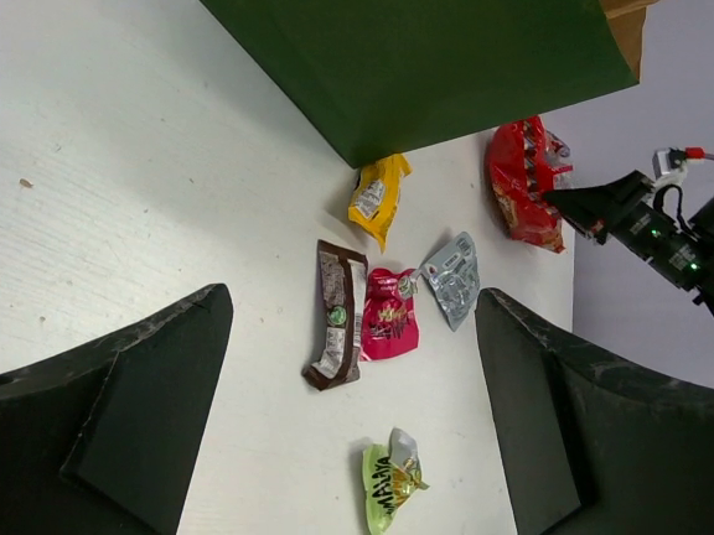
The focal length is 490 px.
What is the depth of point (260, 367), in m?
0.39
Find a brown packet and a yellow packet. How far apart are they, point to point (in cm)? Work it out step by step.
Brown packet: at (343, 268), depth ≈ 45.4 cm
Yellow packet: at (376, 195), depth ≈ 46.6 cm
Offset across the image ≈ 7.5 cm
Depth offset = 46.6 − 45.4 = 1.2 cm
Total distance = √(offset across the image² + depth offset²) = √(7.5² + 1.2²) = 7.6 cm
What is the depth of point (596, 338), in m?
0.91
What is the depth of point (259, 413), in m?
0.38
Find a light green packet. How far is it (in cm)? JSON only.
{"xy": [391, 467], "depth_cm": 45.2}
